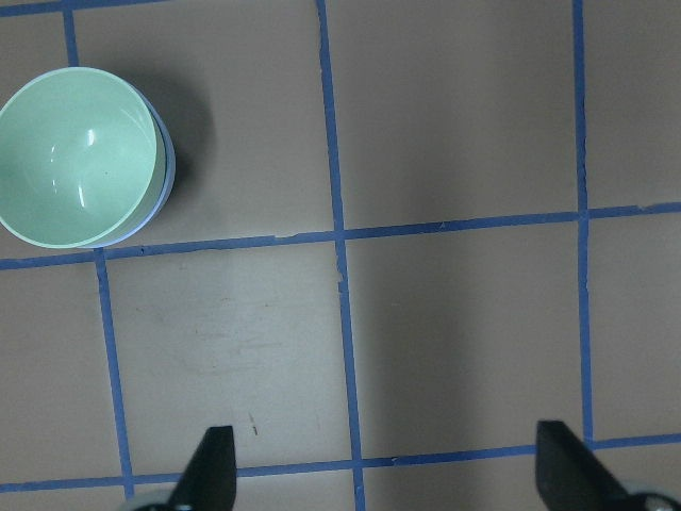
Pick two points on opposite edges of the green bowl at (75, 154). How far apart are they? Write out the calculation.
Real span ~ 15.2 cm
Edge pixels: (87, 67), (87, 248)
Span in the image = 248 - 67 = 181 px
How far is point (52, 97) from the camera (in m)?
0.432
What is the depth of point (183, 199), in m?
0.483
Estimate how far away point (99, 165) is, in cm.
47.3
